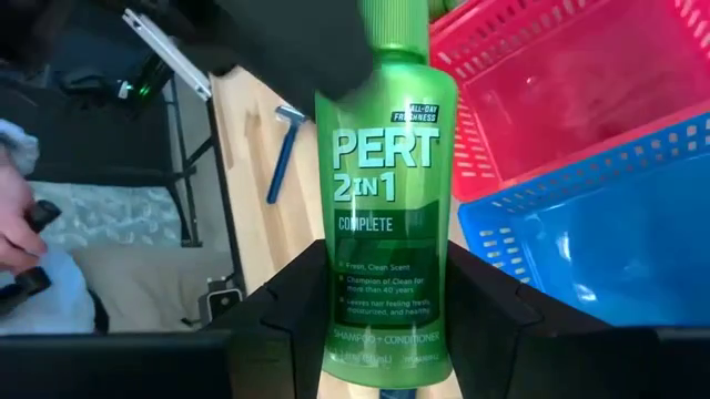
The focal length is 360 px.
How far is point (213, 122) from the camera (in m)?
0.511
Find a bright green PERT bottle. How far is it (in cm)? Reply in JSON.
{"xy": [384, 211], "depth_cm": 8.3}
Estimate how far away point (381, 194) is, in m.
0.083
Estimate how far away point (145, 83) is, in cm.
64.9
